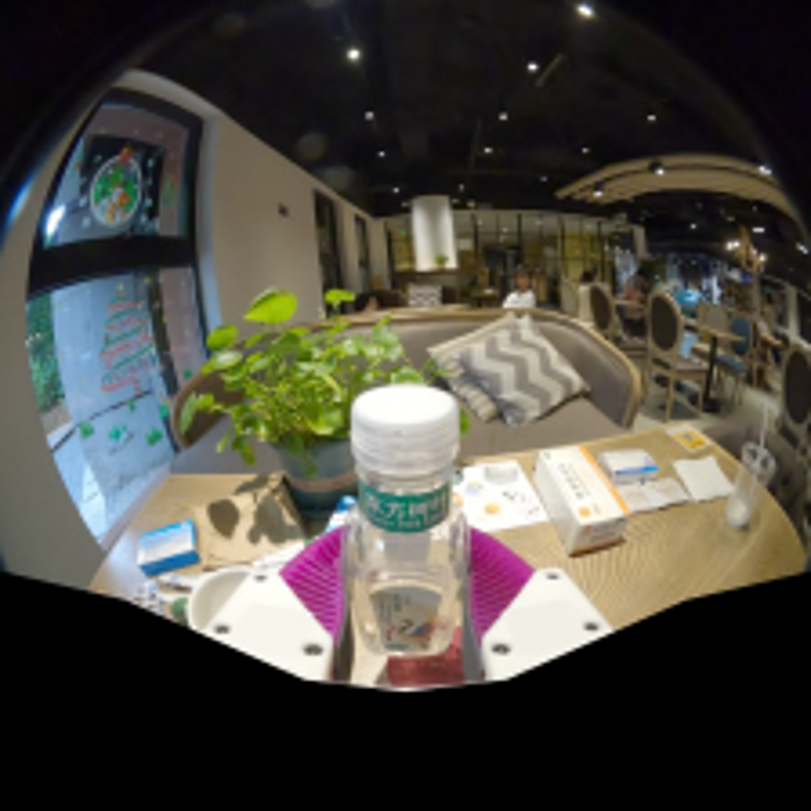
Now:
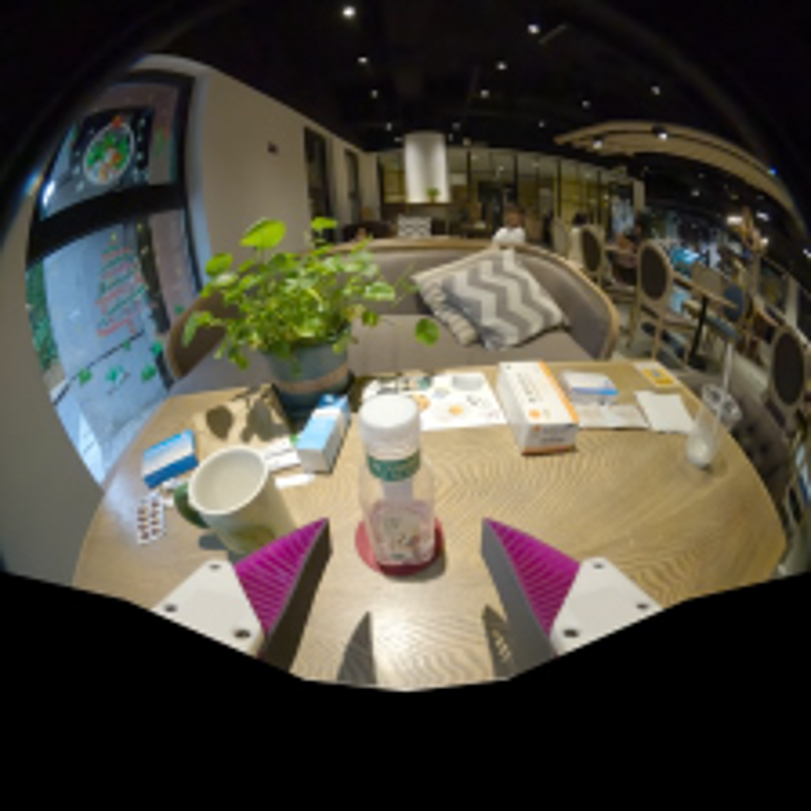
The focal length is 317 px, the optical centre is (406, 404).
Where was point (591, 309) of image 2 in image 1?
[612, 373]
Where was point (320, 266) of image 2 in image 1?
[338, 348]
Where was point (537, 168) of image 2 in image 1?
[541, 226]
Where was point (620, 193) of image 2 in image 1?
[622, 242]
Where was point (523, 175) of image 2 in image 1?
[526, 235]
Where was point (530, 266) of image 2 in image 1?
[547, 332]
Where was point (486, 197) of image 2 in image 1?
[493, 261]
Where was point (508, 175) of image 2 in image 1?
[512, 236]
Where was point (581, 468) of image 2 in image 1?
[630, 560]
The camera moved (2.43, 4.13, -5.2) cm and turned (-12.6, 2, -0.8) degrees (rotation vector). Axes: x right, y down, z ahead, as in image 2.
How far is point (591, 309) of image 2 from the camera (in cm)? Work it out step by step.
Same point in image 1: (612, 373)
Lens distortion: too large to triangulate
Estimated depth ~ 102.6 cm
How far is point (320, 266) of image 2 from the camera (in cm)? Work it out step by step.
Same point in image 1: (338, 348)
Lens distortion: too large to triangulate
Estimated depth ~ 37.5 cm
